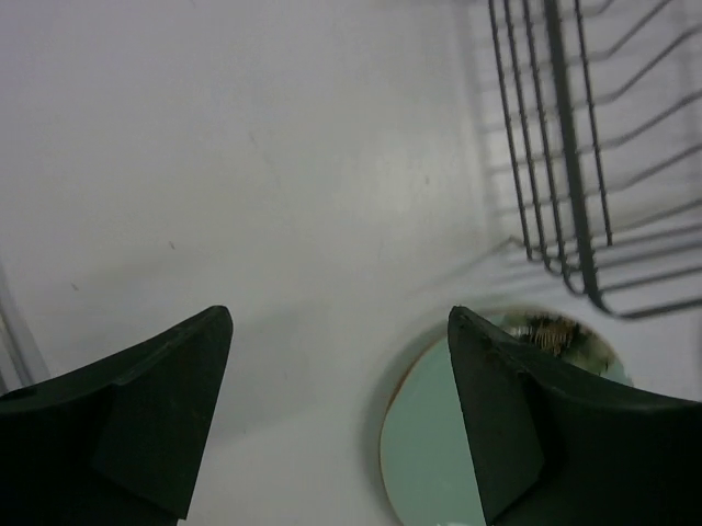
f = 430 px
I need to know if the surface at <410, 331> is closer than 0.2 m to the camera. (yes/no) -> no
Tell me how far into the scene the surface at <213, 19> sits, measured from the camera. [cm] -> 27.2 cm
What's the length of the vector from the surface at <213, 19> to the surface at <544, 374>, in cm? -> 29.0 cm
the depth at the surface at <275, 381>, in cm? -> 29.7 cm
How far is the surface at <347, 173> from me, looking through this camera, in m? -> 0.291 m
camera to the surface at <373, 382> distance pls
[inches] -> 12.0 in
